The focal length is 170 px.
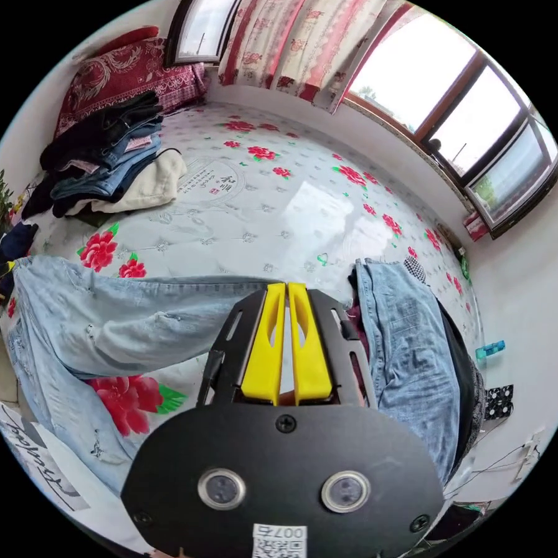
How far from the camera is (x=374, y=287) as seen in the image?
21.00 inches

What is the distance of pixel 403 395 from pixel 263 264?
533 millimetres

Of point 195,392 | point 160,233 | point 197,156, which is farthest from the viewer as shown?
point 197,156

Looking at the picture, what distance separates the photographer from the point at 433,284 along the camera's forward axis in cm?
76.1

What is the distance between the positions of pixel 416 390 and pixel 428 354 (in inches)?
4.24

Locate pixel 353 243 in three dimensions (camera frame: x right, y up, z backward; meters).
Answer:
(0.289, 0.141, -0.642)

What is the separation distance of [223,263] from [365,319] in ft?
1.416

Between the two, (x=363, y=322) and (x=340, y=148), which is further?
(x=340, y=148)

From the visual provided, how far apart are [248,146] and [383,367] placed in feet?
3.606

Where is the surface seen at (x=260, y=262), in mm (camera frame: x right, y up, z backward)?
(-50, 46, -480)

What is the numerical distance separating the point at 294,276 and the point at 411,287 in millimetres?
416

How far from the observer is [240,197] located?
0.575 meters

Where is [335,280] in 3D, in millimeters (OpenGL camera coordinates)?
(176, -4, -531)

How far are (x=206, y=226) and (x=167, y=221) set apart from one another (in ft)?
0.415

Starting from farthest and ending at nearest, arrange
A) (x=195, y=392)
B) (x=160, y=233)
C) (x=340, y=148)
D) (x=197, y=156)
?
1. (x=340, y=148)
2. (x=197, y=156)
3. (x=160, y=233)
4. (x=195, y=392)

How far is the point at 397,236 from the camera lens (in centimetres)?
81.1

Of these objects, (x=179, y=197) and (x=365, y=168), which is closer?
(x=179, y=197)

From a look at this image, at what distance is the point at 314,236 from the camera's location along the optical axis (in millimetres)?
587

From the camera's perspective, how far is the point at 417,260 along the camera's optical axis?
795 millimetres

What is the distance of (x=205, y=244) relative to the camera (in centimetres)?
45.7

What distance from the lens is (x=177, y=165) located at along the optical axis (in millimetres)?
503

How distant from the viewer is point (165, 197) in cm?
45.2
